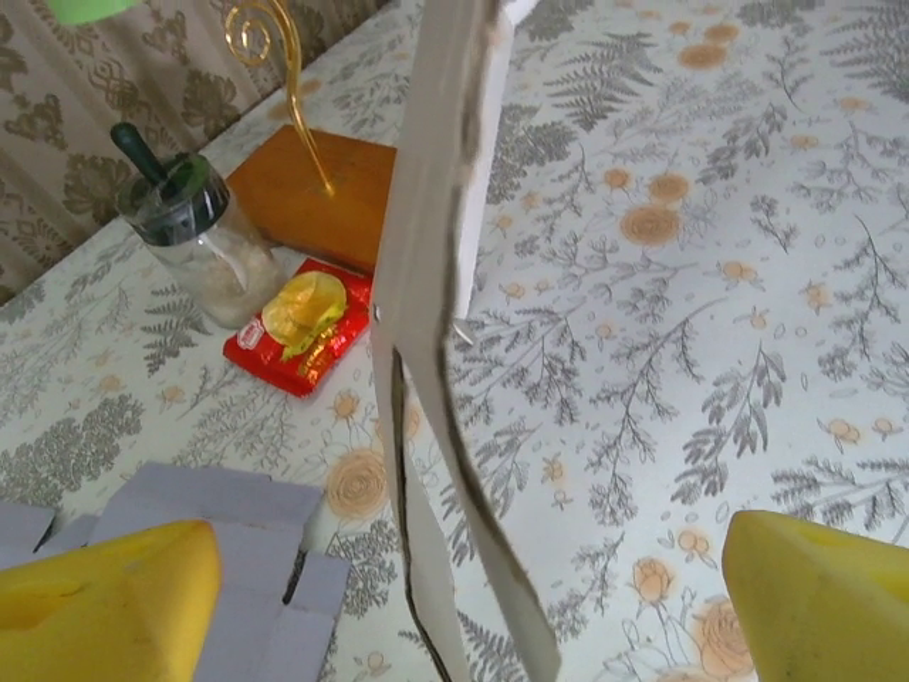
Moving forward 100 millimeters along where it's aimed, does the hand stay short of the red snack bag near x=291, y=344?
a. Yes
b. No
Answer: a. Yes
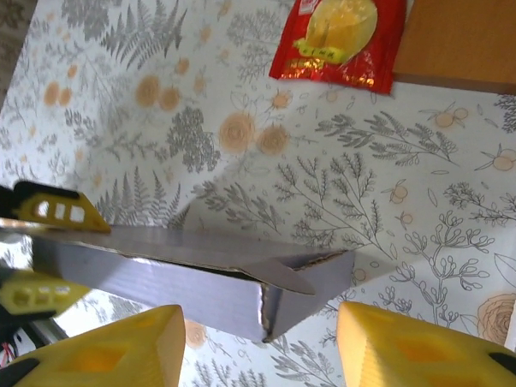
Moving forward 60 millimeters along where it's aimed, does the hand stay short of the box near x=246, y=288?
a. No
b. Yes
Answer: a. No
